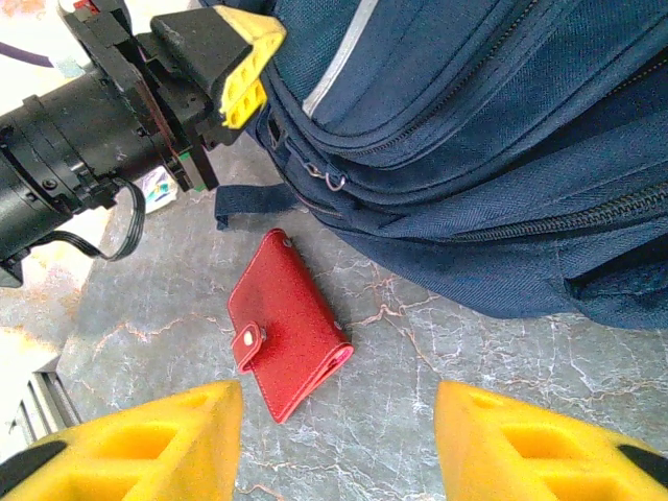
Q1. Tell me how far into the scene the red wallet at <287, 318> sits, measured from the camera. Report lengths in meters. Round it.
A1. 0.26 metres

Q2. Distance, point <445, 310> to point <121, 373> in meters? Round it.
A2. 0.35 metres

Q3. In the actual world, the red wallet at <287, 318> is how far from point <237, 375> in meters? Round it.
A3. 0.07 metres

